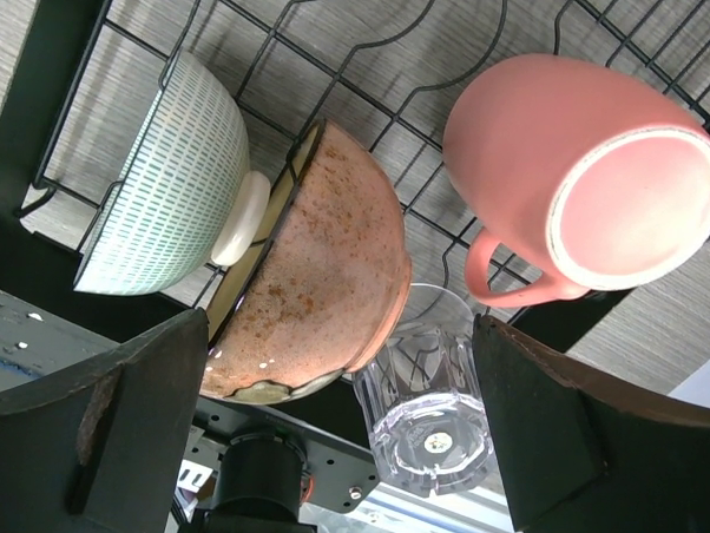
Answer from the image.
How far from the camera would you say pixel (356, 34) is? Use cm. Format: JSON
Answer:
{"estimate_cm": 22.6}
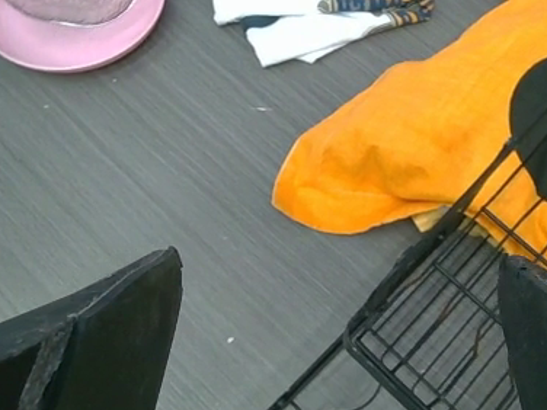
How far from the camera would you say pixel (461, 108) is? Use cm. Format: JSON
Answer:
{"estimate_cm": 46.2}
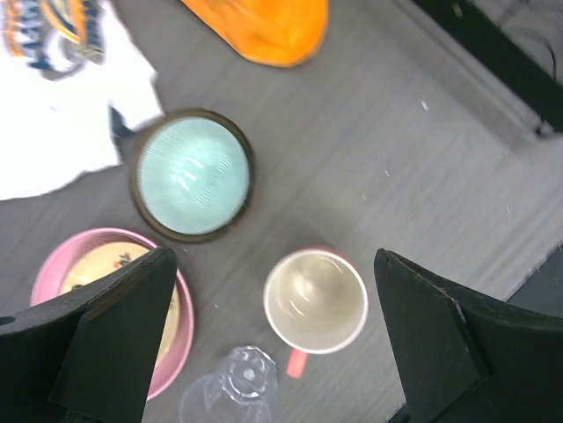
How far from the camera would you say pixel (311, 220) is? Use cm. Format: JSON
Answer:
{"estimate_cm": 37.7}
